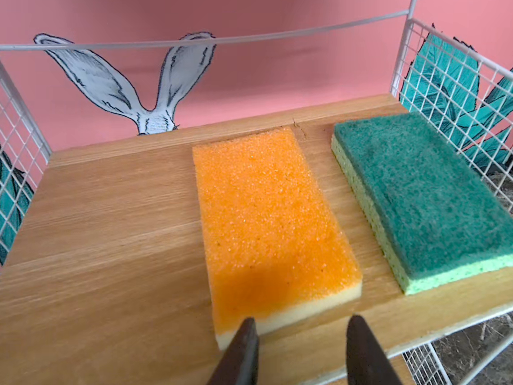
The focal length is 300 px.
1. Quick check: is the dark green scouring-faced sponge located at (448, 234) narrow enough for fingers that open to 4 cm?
no
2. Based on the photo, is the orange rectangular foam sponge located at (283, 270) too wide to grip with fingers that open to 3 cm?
yes
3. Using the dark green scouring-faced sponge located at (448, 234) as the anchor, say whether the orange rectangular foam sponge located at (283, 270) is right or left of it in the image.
left
